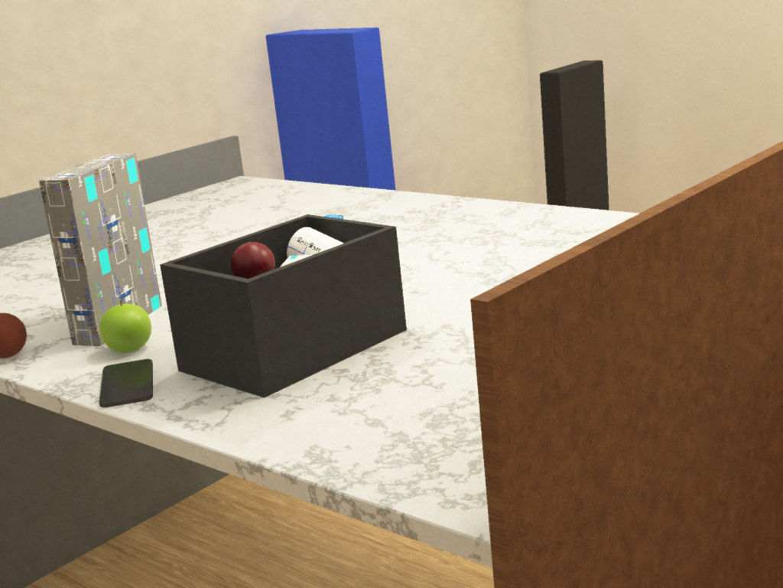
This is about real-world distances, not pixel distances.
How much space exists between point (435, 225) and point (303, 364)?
0.82m

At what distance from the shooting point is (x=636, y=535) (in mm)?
1322

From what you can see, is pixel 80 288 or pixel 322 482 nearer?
pixel 322 482

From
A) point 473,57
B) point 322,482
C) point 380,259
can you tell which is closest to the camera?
point 322,482

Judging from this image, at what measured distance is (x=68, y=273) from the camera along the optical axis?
5.932 ft

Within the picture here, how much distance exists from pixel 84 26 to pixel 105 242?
2427mm

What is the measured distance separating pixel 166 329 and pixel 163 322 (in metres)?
0.04

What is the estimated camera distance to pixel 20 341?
1.81m

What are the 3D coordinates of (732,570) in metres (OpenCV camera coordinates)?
(0.480, 0.389, 1.564)

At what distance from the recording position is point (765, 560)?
1.66 meters

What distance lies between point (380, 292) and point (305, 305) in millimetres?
156

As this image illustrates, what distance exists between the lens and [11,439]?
2.63 m

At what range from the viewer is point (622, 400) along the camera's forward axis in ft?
4.11

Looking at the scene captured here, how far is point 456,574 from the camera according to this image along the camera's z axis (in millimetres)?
2574

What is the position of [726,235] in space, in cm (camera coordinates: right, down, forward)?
(42.3, -7.4, 140.3)

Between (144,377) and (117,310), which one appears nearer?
(144,377)

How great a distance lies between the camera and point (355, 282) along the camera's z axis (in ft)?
5.44
